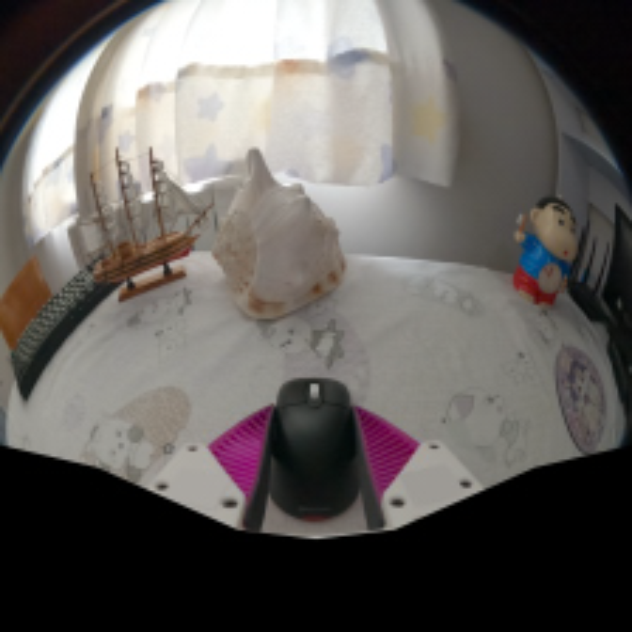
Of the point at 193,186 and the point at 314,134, the point at 193,186 is lower.
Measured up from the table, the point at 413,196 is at 7.7 centimetres.
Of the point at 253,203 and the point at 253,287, the point at 253,203 is higher.
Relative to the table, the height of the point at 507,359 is 0.0 centimetres.
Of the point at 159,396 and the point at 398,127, the point at 398,127 is higher.
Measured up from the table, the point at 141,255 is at 6.7 centimetres.
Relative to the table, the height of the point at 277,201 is 12.8 centimetres.
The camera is 19.8 centimetres above the table.
